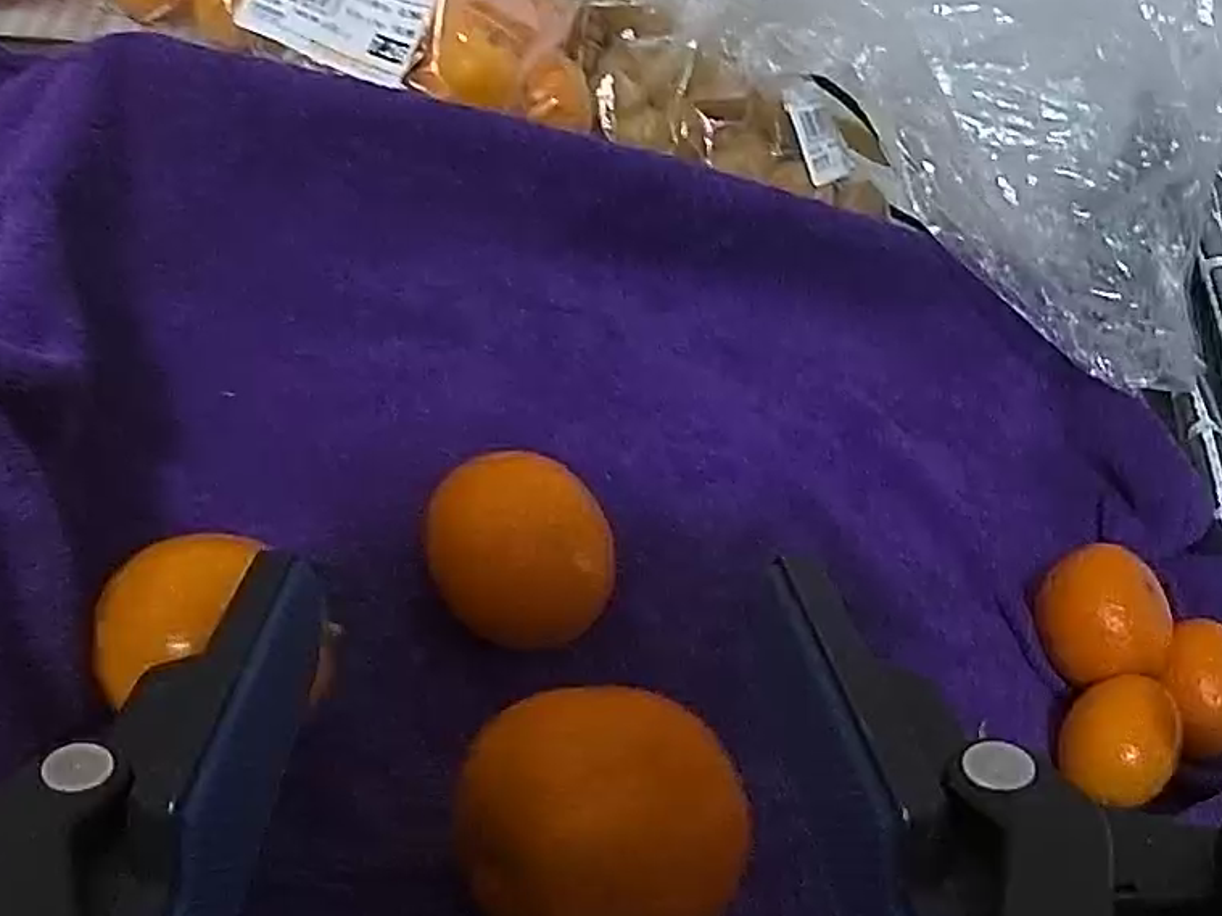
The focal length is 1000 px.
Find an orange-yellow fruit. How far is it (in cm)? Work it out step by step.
Pixel: (520, 544)
Endpoints: (519, 451), (519, 649)
Size in pixels = 649 - 451 = 198 px
Actual size ≈ 3.4 cm
Distance from the camera = focal length × actual size / size in pixels = 1000 × 3.4 / 198 = 17.2 cm
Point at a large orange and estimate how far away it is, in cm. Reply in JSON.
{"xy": [601, 813], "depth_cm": 10.6}
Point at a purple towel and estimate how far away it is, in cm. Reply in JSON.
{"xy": [251, 298], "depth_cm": 21.1}
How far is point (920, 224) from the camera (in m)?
0.312
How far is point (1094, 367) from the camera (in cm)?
29.9
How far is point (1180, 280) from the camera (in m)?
0.326
